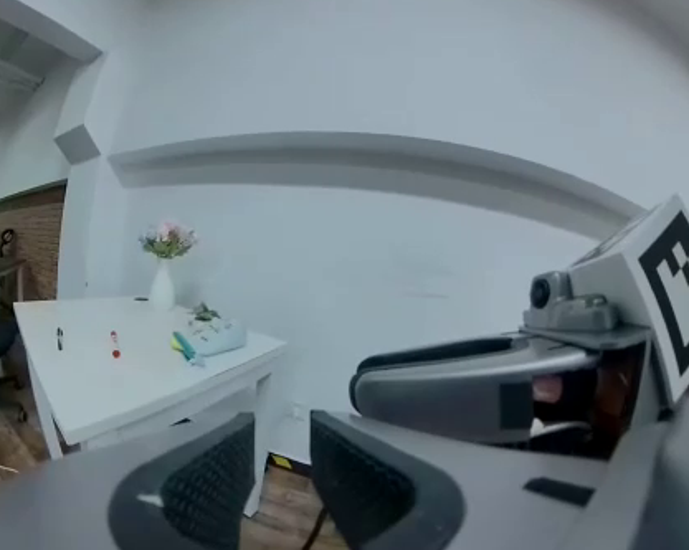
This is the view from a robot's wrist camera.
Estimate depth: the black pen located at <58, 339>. 0.317 m
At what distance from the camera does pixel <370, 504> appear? 0.065 m
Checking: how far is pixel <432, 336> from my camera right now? 0.922 m
